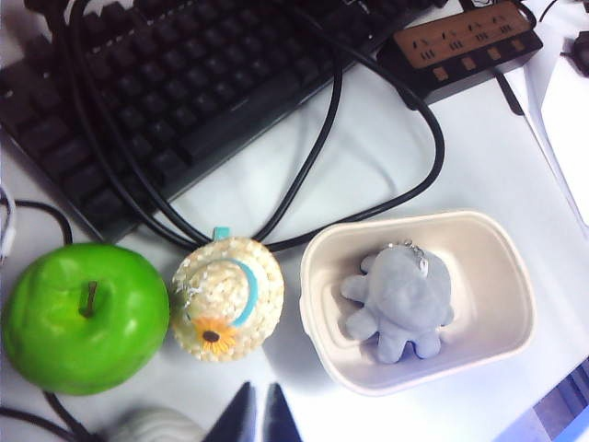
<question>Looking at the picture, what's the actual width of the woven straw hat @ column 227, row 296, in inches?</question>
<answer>Roughly 2.5 inches.</answer>
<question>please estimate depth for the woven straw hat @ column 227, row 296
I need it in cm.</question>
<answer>I'd estimate 23.2 centimetres.</answer>
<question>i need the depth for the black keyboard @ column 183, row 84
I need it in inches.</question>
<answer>The camera is 11.9 inches from the black keyboard @ column 183, row 84.</answer>
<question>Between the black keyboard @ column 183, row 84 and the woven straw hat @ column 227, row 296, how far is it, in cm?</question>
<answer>I get 16.3 centimetres.</answer>
